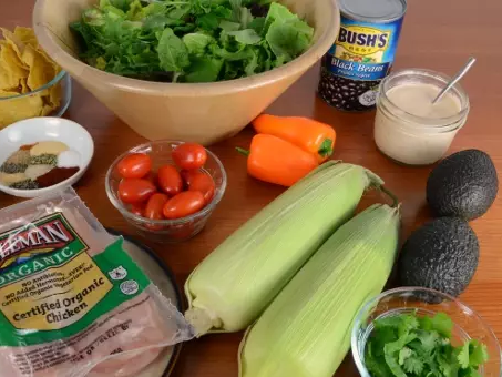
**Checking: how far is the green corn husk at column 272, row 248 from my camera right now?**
684 mm, roughly.

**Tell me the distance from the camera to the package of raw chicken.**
Around 664 mm.

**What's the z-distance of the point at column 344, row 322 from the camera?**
That's 646 mm.

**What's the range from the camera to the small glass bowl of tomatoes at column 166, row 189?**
About 755 mm from the camera.

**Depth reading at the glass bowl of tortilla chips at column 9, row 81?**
The depth is 825 mm.

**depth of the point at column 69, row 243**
About 699 mm.

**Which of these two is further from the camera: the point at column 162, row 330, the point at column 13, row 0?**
Probably the point at column 13, row 0.

